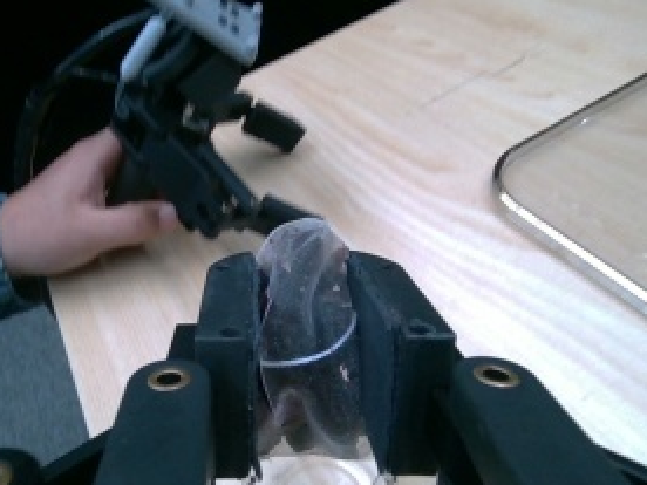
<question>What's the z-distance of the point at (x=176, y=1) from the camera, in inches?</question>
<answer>8.9</answer>
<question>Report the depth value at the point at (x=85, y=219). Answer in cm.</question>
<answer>28.4</answer>
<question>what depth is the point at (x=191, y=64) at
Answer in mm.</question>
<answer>247</answer>
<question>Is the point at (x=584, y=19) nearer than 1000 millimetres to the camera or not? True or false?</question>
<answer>true</answer>
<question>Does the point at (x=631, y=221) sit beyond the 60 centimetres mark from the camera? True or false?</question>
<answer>false</answer>
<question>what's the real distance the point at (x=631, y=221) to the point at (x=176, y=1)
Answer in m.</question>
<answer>0.252</answer>
